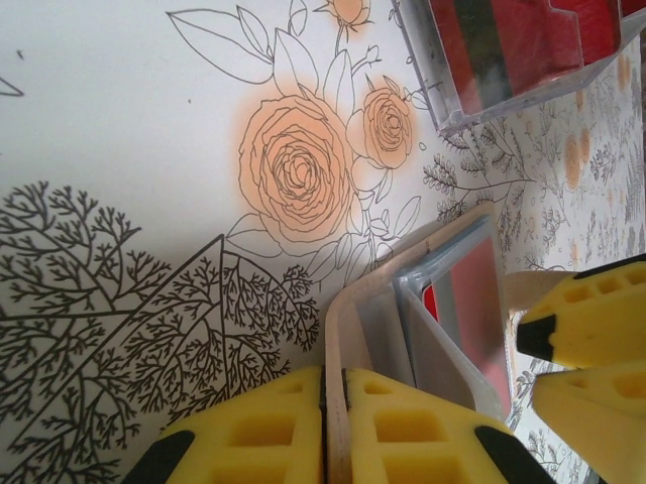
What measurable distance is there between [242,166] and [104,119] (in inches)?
1.15

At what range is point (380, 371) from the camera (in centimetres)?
12.3

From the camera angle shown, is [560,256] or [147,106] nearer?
[147,106]

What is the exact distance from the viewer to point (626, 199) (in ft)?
1.445

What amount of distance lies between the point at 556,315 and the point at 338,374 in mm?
122

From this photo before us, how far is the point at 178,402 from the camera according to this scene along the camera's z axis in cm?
8.0

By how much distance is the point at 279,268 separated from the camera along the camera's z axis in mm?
98

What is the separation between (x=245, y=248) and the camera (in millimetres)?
91

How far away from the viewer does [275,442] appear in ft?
0.232

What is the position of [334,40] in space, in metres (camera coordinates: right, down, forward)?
(0.002, -0.057, 0.110)

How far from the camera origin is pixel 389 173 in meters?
0.129

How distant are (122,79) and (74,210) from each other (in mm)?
26

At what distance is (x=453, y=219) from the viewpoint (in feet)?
0.524

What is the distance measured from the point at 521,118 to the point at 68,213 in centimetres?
21.7

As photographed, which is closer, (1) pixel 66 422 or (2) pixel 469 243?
(1) pixel 66 422

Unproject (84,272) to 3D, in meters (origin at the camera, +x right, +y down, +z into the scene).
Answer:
(-0.042, 0.005, 0.068)

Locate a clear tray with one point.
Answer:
[419, 61]

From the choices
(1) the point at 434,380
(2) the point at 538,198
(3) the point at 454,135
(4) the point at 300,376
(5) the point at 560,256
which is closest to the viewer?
(4) the point at 300,376
